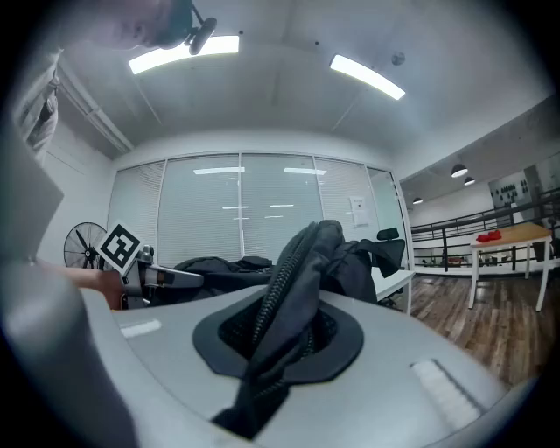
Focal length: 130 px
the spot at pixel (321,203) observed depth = 177.8 centimetres
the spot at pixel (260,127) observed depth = 177.6 centimetres
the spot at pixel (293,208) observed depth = 167.5 centimetres
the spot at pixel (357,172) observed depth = 206.9 centimetres
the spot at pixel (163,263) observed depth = 119.6 centimetres
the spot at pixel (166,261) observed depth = 121.4 centimetres
